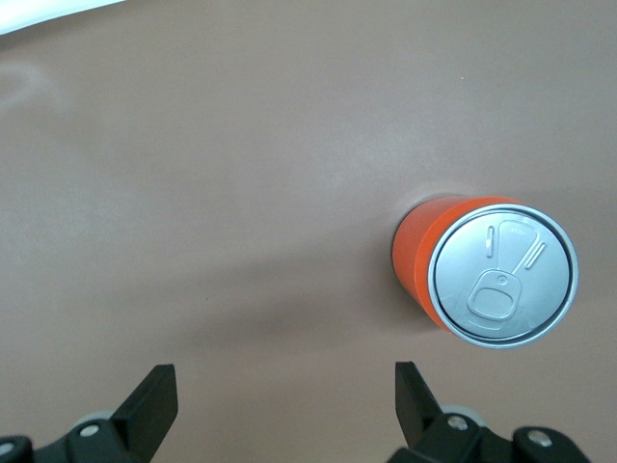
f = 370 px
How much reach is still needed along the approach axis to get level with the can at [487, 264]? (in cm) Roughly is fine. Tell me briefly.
The along-axis distance from the fingertips to the can at [487, 264] works out to 25 cm.
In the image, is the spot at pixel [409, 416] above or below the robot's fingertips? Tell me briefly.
In the image, the spot at pixel [409, 416] is below the robot's fingertips.
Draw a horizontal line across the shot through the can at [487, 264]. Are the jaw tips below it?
Yes.
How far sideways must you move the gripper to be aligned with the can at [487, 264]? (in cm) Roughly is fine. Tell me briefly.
The off-center distance of the can at [487, 264] from the gripper centerline is 21 cm right.
